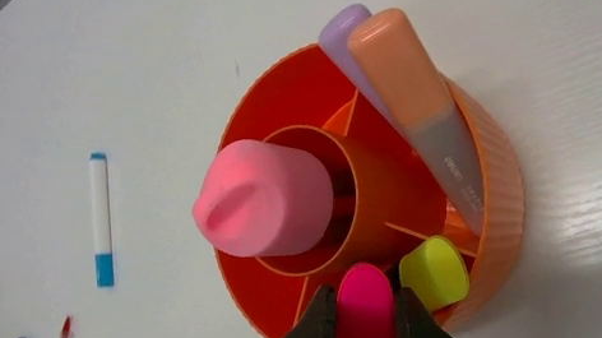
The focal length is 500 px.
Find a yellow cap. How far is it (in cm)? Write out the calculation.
Pixel: (434, 269)
Edges: (415, 249), (454, 301)
Size in pixels = √((454 - 415)² + (301 - 249)²) = 65 px
True size ≈ 2.3 cm
Distance = focal length · true size / size in pixels = 500 · 2.3 / 65 = 17.7 cm
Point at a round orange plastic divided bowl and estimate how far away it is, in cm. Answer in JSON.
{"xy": [304, 105], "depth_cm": 26.5}
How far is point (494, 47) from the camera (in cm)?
28.6
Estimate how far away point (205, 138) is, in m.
0.395
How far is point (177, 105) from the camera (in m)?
0.412
